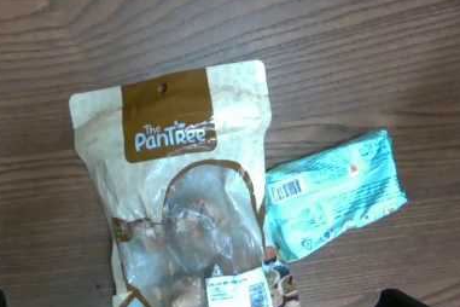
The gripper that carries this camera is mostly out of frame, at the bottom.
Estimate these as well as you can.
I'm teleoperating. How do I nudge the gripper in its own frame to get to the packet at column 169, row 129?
Shift 1.2 cm left, 3.2 cm down and 20.1 cm forward.
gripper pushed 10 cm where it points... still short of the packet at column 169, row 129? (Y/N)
Y
